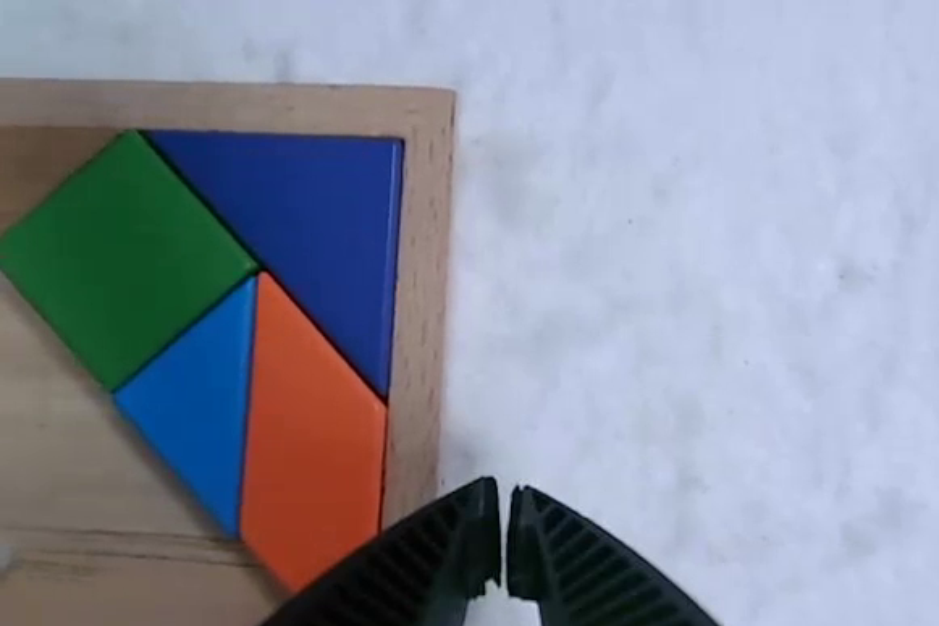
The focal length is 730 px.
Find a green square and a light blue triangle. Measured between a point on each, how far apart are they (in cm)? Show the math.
Green square: at (122, 258), depth ≈ 14.3 cm
Light blue triangle: at (196, 397), depth ≈ 14.1 cm
Difference across the image ≈ 3.1 cm
Depth difference = 14.3 − 14.1 = 0.2 cm
Distance = √(difference across the image² + depth difference²) = √(3.1² + 0.2²) = 3.1 cm
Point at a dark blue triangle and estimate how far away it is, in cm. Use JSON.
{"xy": [315, 219], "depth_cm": 14.4}
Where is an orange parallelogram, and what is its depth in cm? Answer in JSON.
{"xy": [315, 445], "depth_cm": 14.1}
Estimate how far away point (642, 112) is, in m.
0.15
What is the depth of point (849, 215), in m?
0.15
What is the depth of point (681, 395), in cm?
14.9
